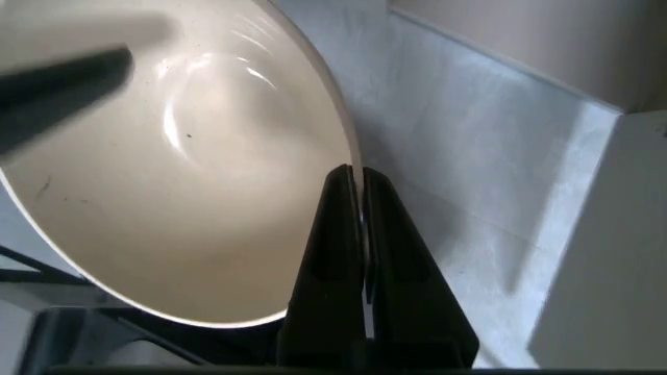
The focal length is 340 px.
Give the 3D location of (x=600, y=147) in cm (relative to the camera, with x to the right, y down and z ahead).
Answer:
(52.8, -7.6, 65.4)

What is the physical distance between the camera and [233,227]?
19.1 cm

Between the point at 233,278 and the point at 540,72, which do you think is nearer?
the point at 233,278

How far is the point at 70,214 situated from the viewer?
0.537 ft

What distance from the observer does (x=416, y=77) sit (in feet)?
2.242

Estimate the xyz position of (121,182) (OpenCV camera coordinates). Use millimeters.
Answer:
(-112, -2, 183)

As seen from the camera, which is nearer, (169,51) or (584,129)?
(169,51)

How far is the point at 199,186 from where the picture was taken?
19.8 cm

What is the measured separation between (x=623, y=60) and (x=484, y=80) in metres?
0.213

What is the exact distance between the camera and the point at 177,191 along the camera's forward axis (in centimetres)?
19.5

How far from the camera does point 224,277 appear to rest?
0.575 ft

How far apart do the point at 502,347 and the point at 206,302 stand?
0.823 metres

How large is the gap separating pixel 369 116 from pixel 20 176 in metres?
0.621

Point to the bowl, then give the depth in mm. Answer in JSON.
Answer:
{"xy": [188, 177], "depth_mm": 198}

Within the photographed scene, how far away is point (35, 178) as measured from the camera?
0.156 metres

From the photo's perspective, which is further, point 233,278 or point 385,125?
point 385,125

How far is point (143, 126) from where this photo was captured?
187 mm

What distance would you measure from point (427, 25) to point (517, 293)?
1.935ft
